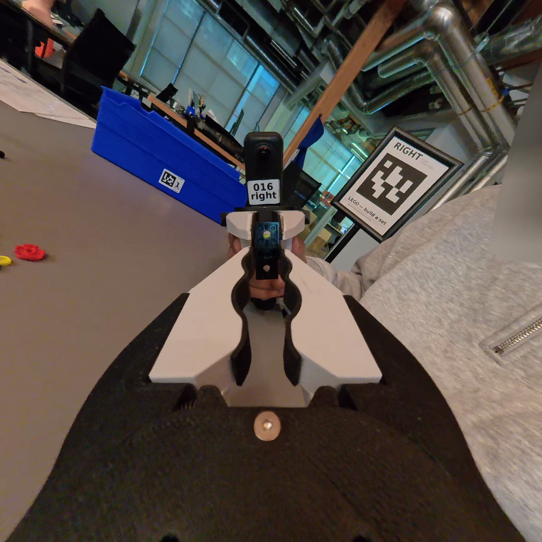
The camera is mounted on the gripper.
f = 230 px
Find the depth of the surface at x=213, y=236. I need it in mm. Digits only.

438

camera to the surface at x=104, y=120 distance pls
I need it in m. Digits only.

0.375

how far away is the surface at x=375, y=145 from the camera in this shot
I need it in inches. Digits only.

186.5

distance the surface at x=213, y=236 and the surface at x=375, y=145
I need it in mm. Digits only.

5494

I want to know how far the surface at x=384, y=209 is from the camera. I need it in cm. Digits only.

76.2

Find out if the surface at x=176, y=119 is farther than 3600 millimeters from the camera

no

